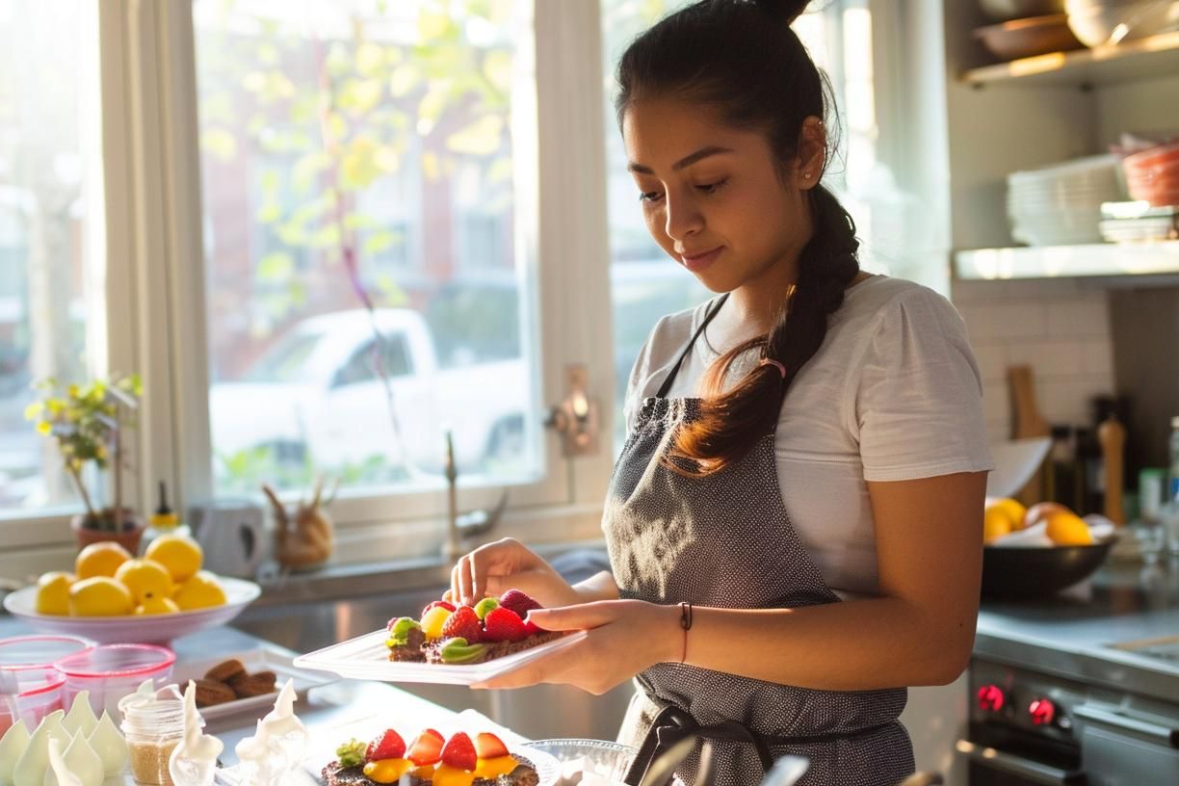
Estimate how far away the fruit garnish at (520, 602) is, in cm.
139.2
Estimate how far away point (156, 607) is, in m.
2.025
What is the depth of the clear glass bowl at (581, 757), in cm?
132.1
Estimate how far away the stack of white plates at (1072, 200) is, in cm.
290.6
